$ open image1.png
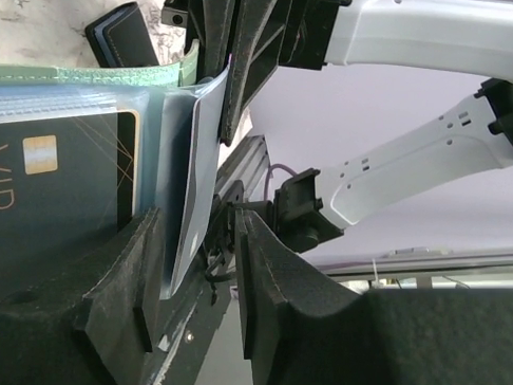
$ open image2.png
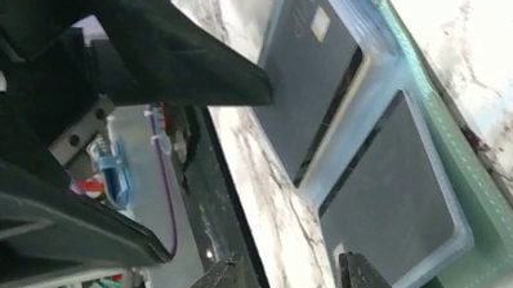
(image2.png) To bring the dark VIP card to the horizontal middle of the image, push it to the left.
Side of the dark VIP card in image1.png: left.
